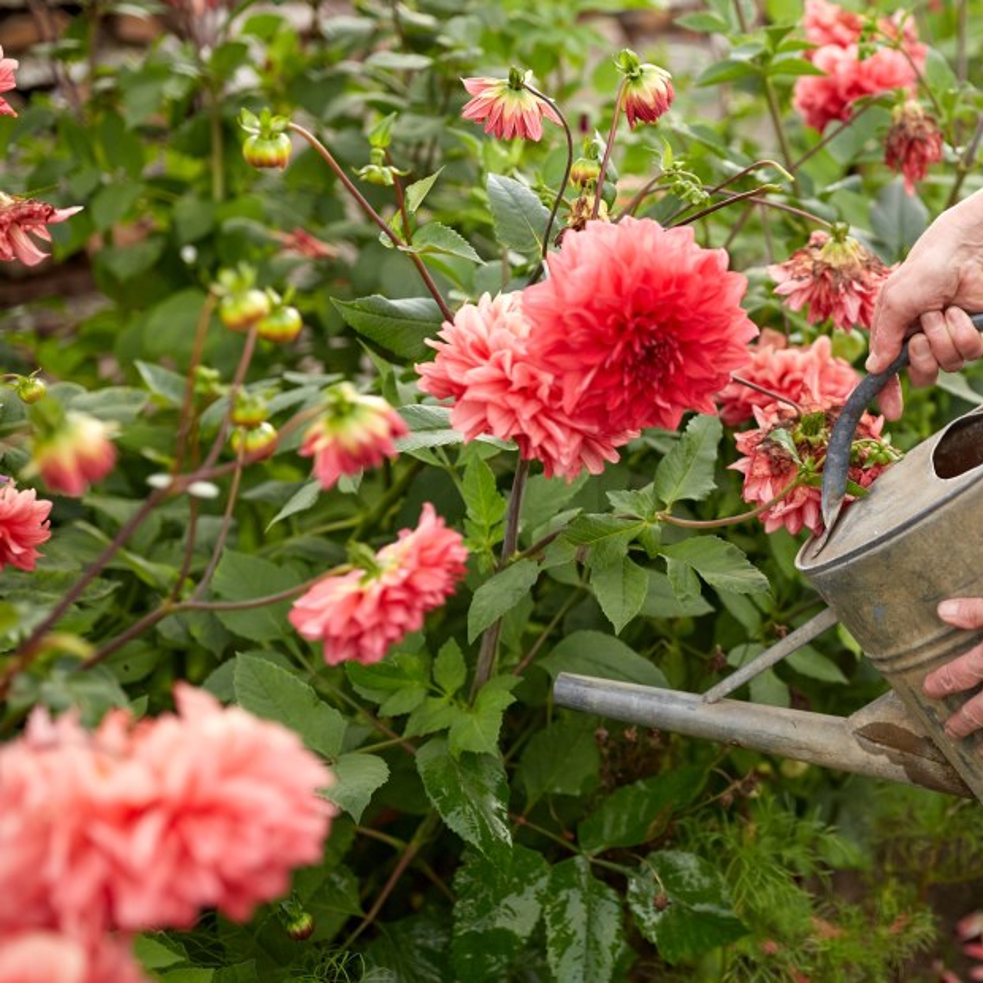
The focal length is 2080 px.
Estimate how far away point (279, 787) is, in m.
1.04
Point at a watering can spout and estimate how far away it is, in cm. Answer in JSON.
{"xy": [779, 730], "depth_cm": 148.2}
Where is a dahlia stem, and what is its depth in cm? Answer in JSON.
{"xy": [374, 216], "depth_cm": 145.0}
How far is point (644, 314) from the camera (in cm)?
132.9
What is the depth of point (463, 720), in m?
1.51
